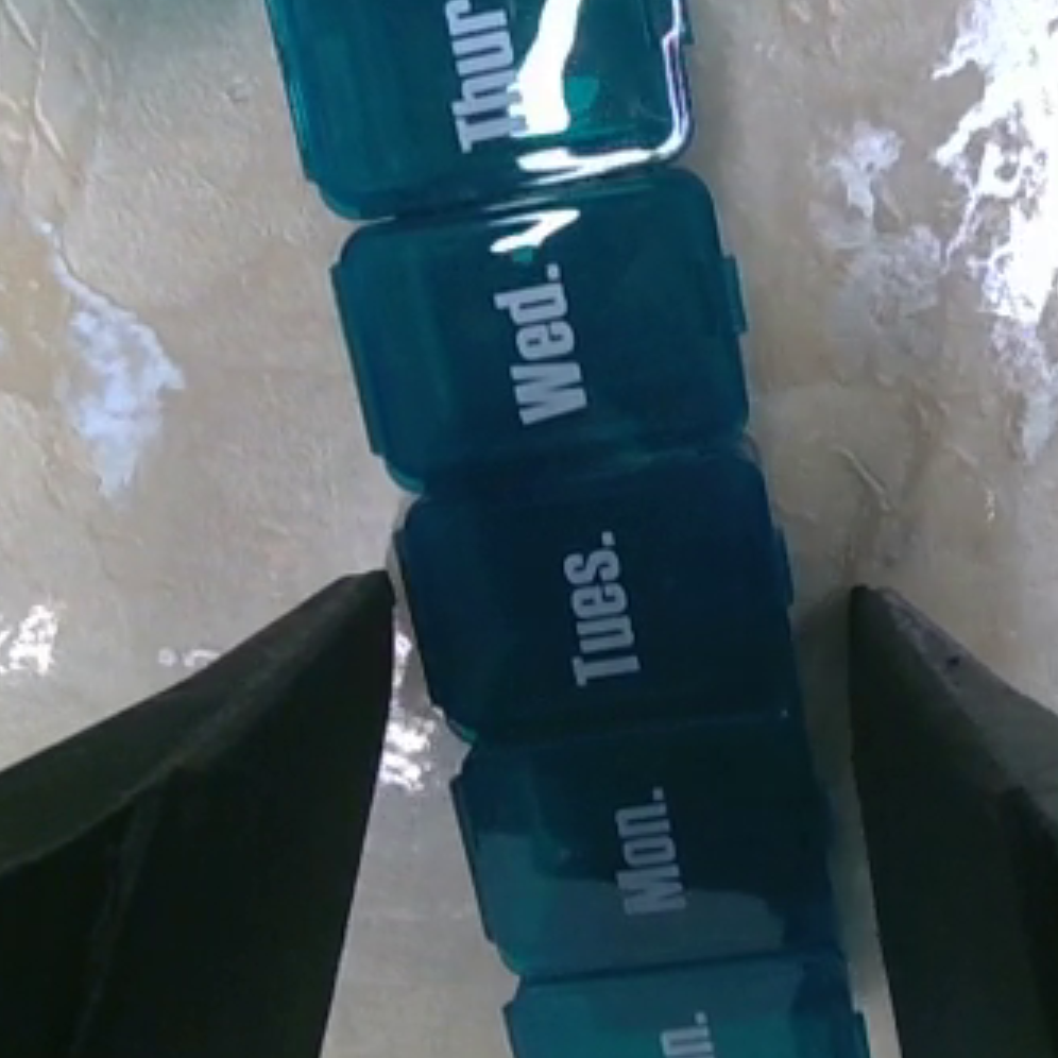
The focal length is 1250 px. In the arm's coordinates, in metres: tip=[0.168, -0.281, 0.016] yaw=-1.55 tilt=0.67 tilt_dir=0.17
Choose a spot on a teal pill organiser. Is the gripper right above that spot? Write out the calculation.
Teal pill organiser: pixel (584, 603)
Where the gripper would land: (617, 603)
Offset right in the image ≈ -0.001 m
Offset up in the image ≈ 0.006 m
Image right, in the arm's axes = (cos(yaw), sin(yaw)) = (cos(-1.55), sin(-1.55)) = (0.021, -1.000)
Image up, in the arm's axes = (-sin(yaw), cos(yaw)) = (1.000, 0.021)
Move = offset right · image right + offset up · image up = -0.001 · (0.021, -1.000) + 0.006 · (1.000, 0.021) = (0.006, 0.001) m
Goal = tip + move = (0.168, -0.281) + (0.006, 0.001) = (0.174, -0.280) m
Distance to move = √(0.006² + 0.001²) = 0.006 m
Lined up (within 0.02 m)? 0.006 < 0.02, so yes
